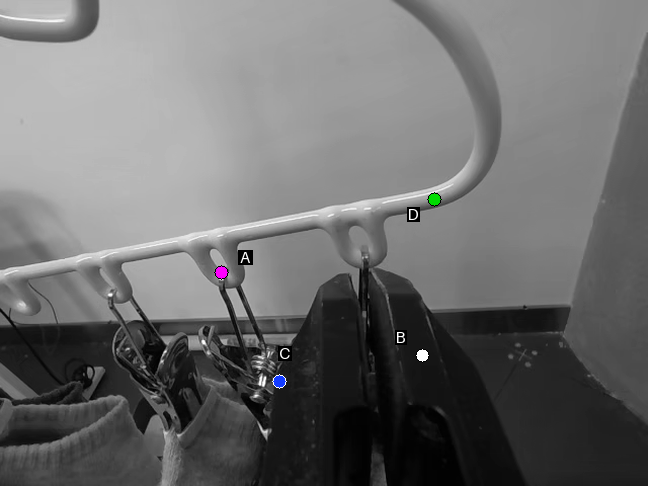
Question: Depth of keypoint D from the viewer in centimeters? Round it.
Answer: 11cm.

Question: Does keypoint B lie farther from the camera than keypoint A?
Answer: No.

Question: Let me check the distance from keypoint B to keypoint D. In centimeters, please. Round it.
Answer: 6cm.

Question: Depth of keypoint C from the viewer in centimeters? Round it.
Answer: 6cm.

